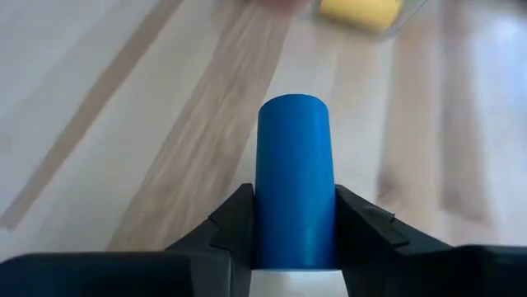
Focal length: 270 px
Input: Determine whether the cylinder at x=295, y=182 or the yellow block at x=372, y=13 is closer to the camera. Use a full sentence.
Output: Of the cylinder at x=295, y=182 and the yellow block at x=372, y=13, nearest the camera position is the cylinder.
